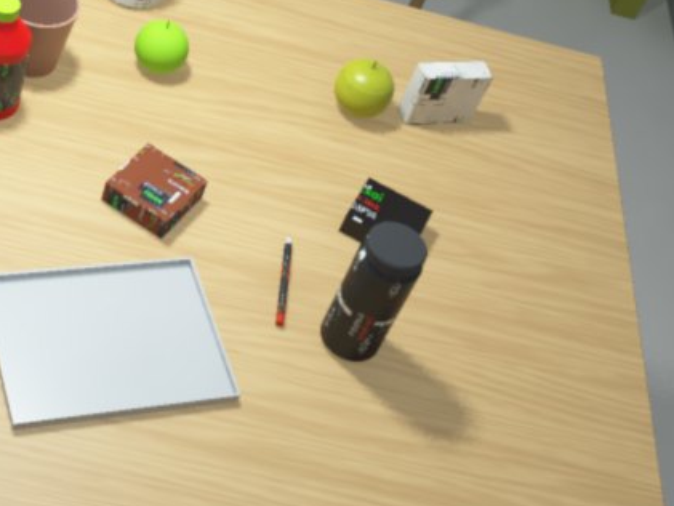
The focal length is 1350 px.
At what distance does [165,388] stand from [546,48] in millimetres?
788

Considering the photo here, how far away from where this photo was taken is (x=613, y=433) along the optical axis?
1.39 meters

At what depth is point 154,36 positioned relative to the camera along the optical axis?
148.3 cm

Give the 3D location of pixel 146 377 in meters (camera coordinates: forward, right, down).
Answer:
(1.249, -0.177, 0.116)

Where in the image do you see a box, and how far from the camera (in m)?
[381,208], 1.453 m

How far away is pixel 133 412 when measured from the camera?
3.995 ft

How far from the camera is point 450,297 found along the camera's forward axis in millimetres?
1439

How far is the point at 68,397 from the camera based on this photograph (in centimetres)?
120.7

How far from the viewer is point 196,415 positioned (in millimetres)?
1242

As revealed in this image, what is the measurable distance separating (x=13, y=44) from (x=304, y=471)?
0.52m

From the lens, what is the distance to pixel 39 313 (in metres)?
1.26

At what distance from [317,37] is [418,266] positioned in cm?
50.5

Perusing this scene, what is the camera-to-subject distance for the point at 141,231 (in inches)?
53.74

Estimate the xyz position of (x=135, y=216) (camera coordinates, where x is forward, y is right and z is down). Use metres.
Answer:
(1.364, -0.206, -0.037)
